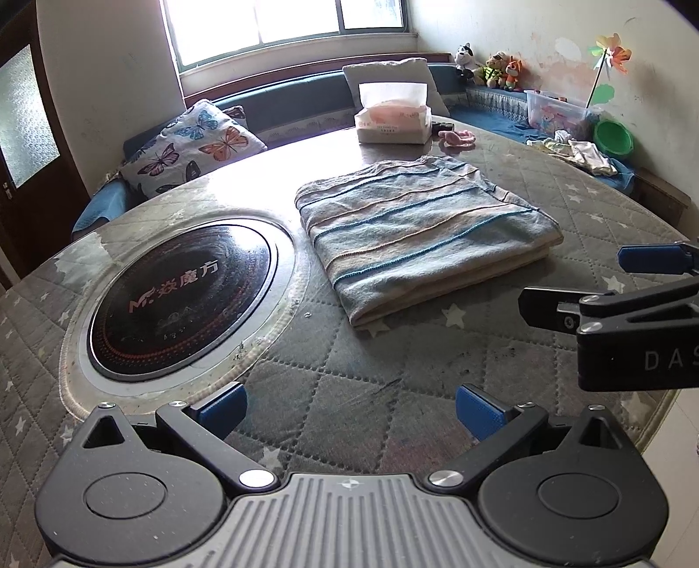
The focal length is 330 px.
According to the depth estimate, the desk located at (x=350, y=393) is 19.4 cm from the camera.
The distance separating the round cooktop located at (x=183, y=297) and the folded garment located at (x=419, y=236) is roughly 22.8 cm.
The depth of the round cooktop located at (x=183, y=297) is 28.6 cm.
